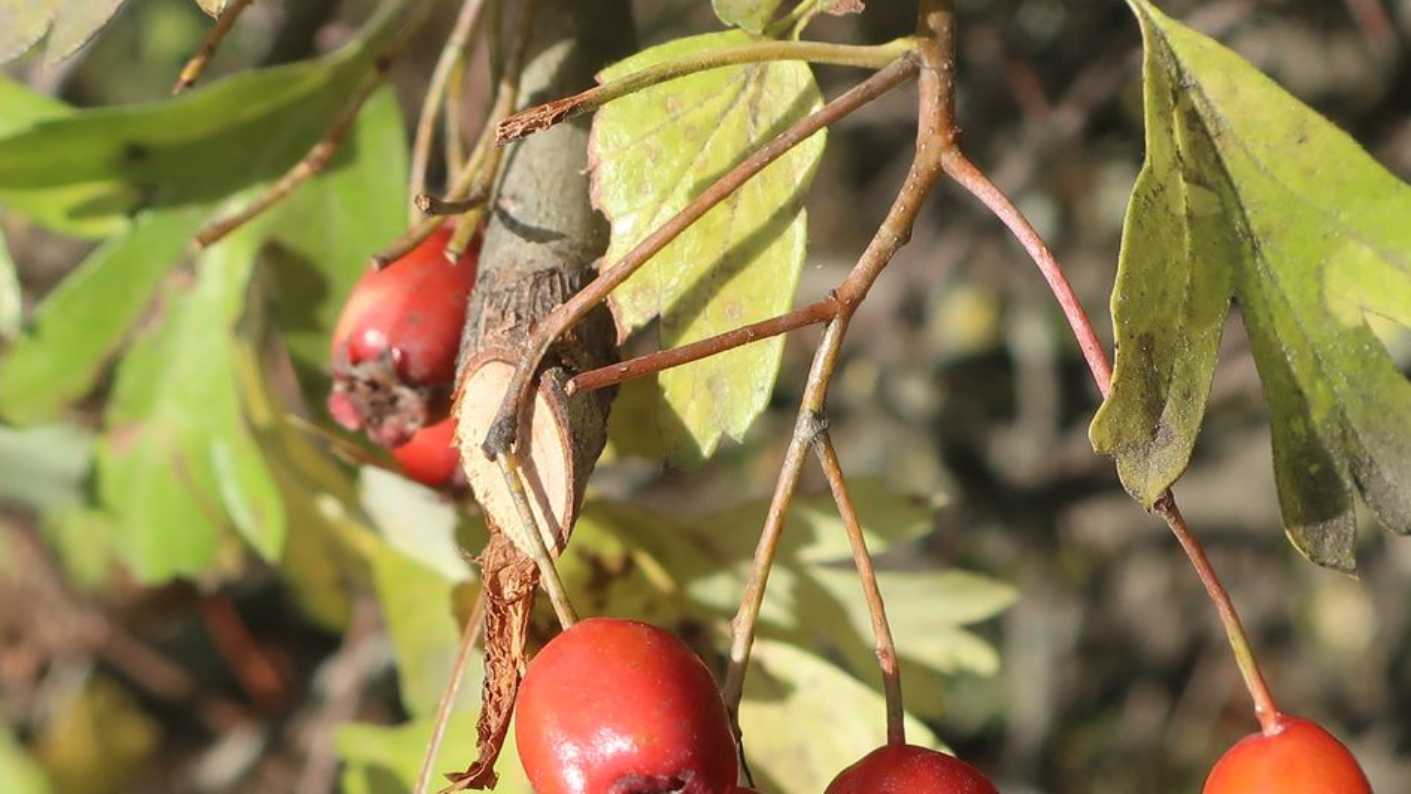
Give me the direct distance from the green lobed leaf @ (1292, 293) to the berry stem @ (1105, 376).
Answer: 1.1 cm.
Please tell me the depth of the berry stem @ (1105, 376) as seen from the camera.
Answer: 11.4 cm.
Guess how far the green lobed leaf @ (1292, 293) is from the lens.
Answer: 12.0 cm.
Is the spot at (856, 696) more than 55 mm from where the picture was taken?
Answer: Yes.
